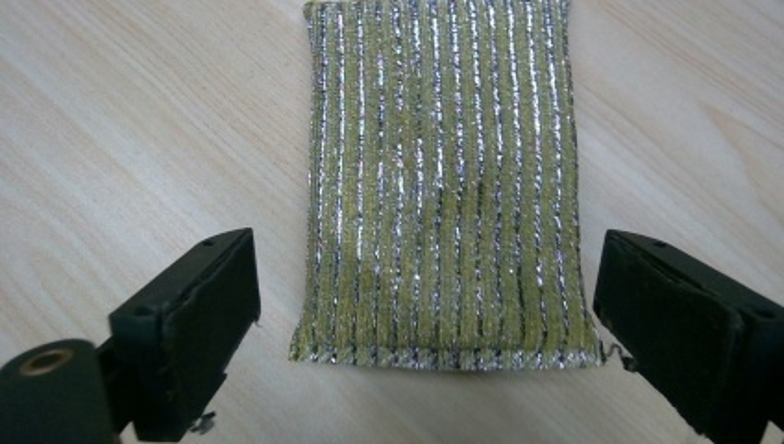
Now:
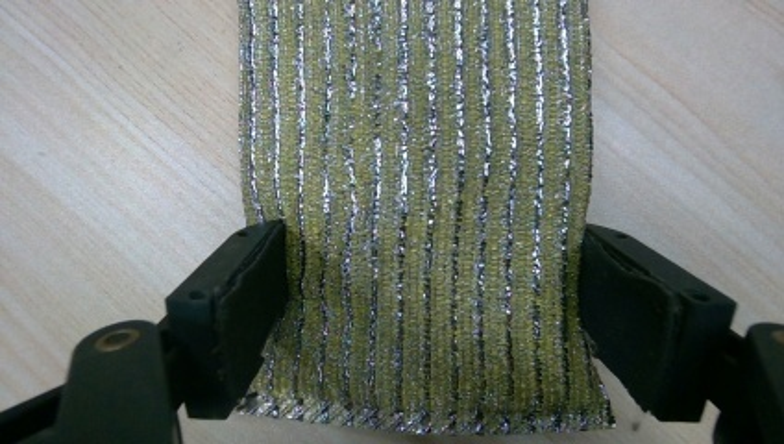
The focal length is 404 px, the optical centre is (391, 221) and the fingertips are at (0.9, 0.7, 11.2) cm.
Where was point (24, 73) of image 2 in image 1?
[129, 91]
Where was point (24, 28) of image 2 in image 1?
[133, 59]
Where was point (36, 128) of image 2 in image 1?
[134, 133]
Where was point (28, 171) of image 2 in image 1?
[125, 165]
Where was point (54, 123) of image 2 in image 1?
[149, 129]
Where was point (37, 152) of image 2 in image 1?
[133, 151]
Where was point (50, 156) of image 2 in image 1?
[143, 154]
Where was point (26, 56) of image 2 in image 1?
[132, 79]
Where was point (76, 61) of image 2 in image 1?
[171, 84]
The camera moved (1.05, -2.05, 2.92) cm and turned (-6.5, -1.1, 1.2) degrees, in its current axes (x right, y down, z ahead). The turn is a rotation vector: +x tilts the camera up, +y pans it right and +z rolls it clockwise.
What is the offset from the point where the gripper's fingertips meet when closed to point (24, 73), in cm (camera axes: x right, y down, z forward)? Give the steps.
In image 1: (129, 91)
Lens distortion: small
With the camera's turn undone = (129, 91) rotated by (6.5, 1.1, -1.2) degrees = (126, 46)
Shift in x = 126 - 24 = 102 px
Pixels from centre = 126 - 391 = -265 px
Depth = (focal length * move right - pixels from centre * move ahead) / shift = (404 * 1.05 - (-265) * 2.92) / 102 = (424.2 - (-773.8)) / 102 = 1198 / 102 = 11.7 cm
Right of the camera = (x - centre x) * depth / focal length = (24 - 391) * 11.7 / 404 = -10.6 cm
Down from the camera = (y - centre y) * depth / focal length = (73 - 221) * 11.7 / 404 = -4.3 cm
From the fingertips = (right, down, depth) - fingertips = (-10.6, -4.3, 11.7) - (0.9, 0.7, 11.2) = (-11.5, -5.0, 0.5) cm
Would closing now pinch that exact spot? no
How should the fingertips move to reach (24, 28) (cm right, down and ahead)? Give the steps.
In image 1: (133, 59)
Lens distortion: small
With the camera's turn undone = (133, 59) rotated by (6.5, 1.1, -1.2) degrees = (127, 11)
Shift in x = 127 - 24 = 103 px
Pixels from centre = 127 - 391 = -264 px
Depth = (focal length * move right - pixels from centre * move ahead) / shift = (404 * 1.05 - (-264) * 2.92) / 103 = (424.2 - (-770.88)) / 103 = 1195.08 / 103 = 11.6 cm
Right of the camera = (x - centre x) * depth / focal length = (24 - 391) * 11.6 / 404 = -10.5 cm
Down from the camera = (y - centre y) * depth / focal length = (28 - 221) * 11.6 / 404 = -5.5 cm
From the fingertips = (right, down, depth) - fingertips = (-10.5, -5.5, 11.6) - (0.9, 0.7, 11.2) = (-11.4, -6.2, 0.4) cm
Would closing now pinch that exact spot? no
